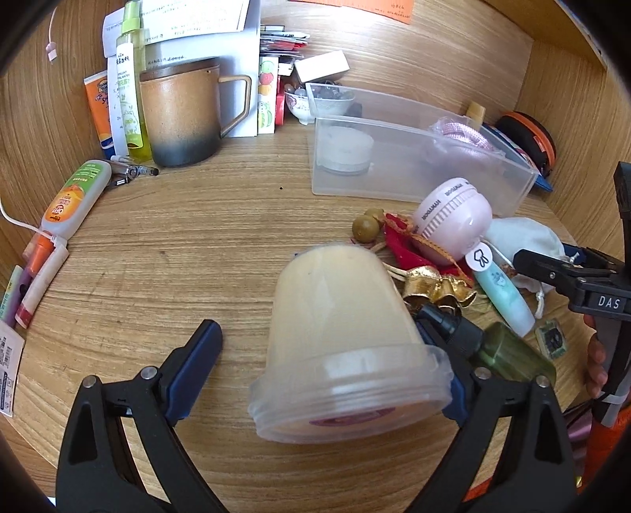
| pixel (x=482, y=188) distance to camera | 20.2 cm. |
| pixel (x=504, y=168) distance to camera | 17.8 cm. |
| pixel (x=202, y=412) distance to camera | 8.7 cm. |
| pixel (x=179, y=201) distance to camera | 18.3 cm. |
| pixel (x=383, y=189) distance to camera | 20.4 cm. |
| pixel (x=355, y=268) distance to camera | 9.3 cm. |
